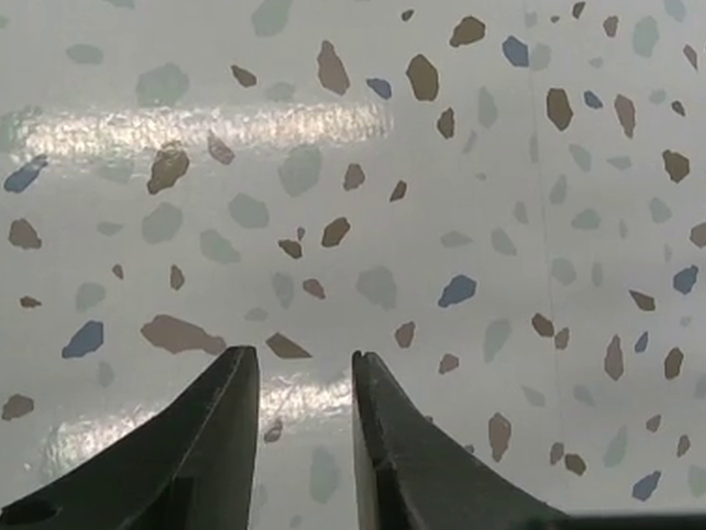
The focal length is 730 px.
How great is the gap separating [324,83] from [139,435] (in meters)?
0.203

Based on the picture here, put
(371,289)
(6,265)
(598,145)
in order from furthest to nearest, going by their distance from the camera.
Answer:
(598,145) → (371,289) → (6,265)

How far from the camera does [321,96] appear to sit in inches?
10.88

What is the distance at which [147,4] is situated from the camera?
0.812ft

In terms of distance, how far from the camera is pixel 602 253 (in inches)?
13.38

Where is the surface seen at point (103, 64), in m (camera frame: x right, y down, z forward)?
(-0.084, -0.068, 0.242)

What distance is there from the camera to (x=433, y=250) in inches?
11.82

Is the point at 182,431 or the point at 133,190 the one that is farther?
the point at 133,190

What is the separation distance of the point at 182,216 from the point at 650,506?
0.265 metres

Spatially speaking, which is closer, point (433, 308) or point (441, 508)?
point (441, 508)

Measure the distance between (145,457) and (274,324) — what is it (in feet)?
0.600

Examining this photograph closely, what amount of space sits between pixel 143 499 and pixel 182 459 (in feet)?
0.045

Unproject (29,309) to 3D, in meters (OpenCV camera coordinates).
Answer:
(-0.105, 0.014, 0.235)

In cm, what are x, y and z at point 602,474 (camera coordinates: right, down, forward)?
(11.6, 9.8, 34.3)

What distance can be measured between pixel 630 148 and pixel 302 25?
0.171 meters

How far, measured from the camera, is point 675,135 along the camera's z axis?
358 mm

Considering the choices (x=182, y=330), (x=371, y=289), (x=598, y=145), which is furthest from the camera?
(x=598, y=145)

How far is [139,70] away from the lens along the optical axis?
0.247m

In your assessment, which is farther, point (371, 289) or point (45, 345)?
point (371, 289)

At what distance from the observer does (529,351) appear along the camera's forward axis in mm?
323

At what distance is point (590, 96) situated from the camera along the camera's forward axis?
334mm

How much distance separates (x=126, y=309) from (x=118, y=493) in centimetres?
17.9

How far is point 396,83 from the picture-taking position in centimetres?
29.0
